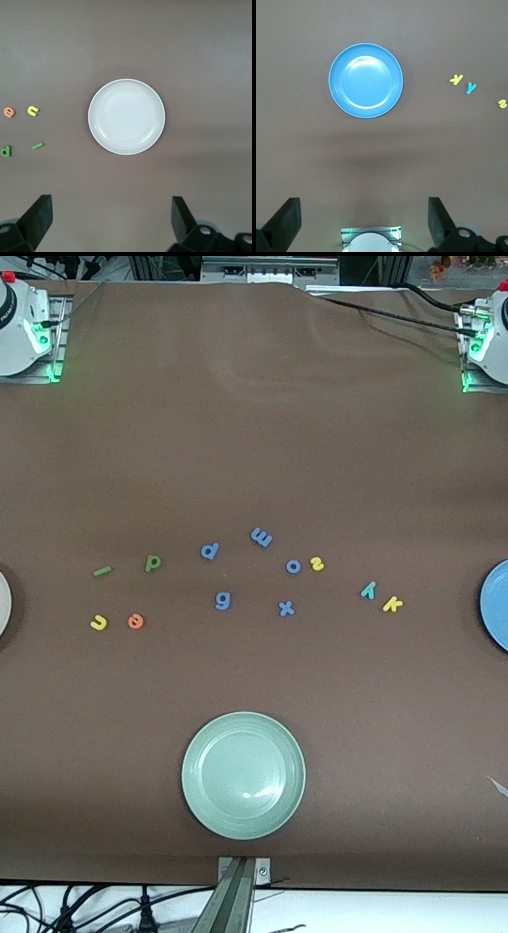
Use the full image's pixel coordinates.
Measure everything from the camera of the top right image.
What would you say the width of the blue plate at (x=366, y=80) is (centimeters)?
Around 19.8 cm.
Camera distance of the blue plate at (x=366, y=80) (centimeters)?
Around 59.1 cm.
